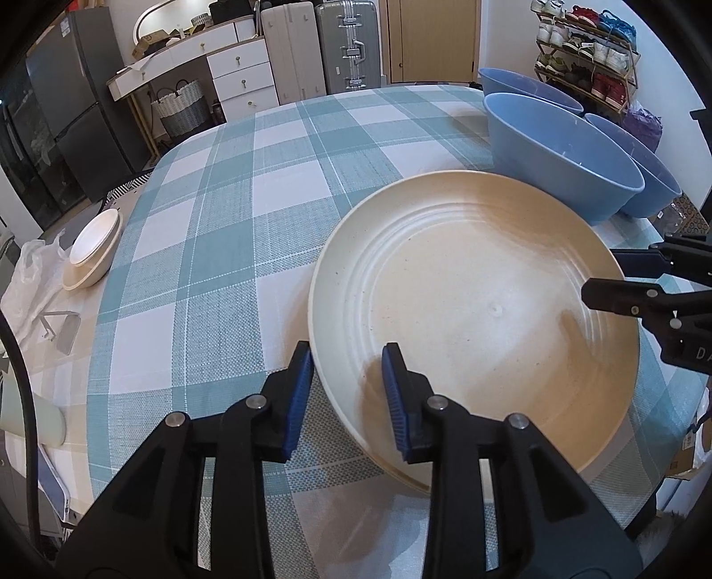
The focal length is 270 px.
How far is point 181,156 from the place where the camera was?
1.412 ft

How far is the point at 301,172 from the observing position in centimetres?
32.6

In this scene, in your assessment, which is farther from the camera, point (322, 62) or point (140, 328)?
point (322, 62)

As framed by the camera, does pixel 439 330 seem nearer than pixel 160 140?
Yes

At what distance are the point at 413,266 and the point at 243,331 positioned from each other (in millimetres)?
142

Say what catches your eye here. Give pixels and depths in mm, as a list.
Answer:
- table [232, 214]: 292 mm

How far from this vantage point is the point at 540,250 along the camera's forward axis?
201 millimetres

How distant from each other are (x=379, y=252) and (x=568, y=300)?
6.64 inches

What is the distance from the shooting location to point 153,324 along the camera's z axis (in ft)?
0.696

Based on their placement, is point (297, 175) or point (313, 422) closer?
point (313, 422)

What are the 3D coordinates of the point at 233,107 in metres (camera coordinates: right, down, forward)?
(-0.840, -1.245, 1.575)

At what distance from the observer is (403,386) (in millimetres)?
91

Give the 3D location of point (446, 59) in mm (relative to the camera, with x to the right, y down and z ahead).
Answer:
(1000, -2267, 2006)

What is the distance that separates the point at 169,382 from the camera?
0.179 meters

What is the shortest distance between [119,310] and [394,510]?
1.052 ft

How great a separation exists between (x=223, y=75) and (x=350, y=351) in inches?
81.09

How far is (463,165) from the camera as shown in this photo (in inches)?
12.20

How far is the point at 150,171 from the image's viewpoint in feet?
5.280
